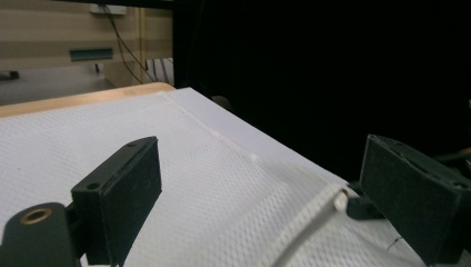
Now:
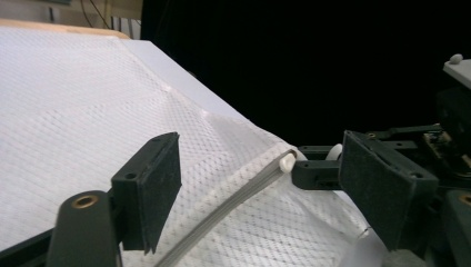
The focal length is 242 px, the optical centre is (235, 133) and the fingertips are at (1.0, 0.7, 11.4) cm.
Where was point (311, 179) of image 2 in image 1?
[364, 212]
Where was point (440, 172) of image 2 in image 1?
out of view
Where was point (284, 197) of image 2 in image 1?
[342, 230]
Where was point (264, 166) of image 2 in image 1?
[322, 206]
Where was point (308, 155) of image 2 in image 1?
[358, 191]
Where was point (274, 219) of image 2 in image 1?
[336, 251]
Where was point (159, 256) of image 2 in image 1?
out of view
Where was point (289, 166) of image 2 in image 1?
[343, 205]
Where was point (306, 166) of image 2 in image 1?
[358, 202]
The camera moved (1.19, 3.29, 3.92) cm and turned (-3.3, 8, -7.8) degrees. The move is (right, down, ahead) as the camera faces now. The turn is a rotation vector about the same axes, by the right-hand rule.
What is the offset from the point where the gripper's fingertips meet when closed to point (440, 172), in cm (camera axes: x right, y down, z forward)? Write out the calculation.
In image 1: out of view, so can't triangulate
Estimated depth: about 16.9 cm
Right of the camera: about 14.5 cm
Down from the camera: about 2.8 cm
Offset = (right, down, depth) - fingertips = (14.5, 2.8, 16.9) - (1.0, 0.7, 11.4) = (13.5, 2.1, 5.5) cm
Between the fingers? no
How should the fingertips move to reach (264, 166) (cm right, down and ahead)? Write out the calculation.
In image 1: (322, 206)
Lens distortion: small
Without the rotation = (322, 206) rotated by (3.3, -8, 7.8) degrees = (275, 197)
Disparity in y = 197 - 166 = 31 px
Pixels from centre = 197 - 133 = 64 px
Depth = (focal length * move down - pixels from centre * move ahead) / disparity = (242 * 3.29 - 64 * 3.92) / 31 = (796.18 - 250.88) / 31 = 545.3 / 31 = 17.6 cm
Right of the camera = (x - centre x) * depth / focal length = (264 - 235) * 17.6 / 242 = 2.1 cm
Down from the camera = (y - centre y) * depth / focal length = (166 - 133) * 17.6 / 242 = 2.4 cm
Offset = (right, down, depth) - fingertips = (2.1, 2.4, 17.6) - (1.0, 0.7, 11.4) = (1.1, 1.7, 6.2) cm
Between the fingers? no
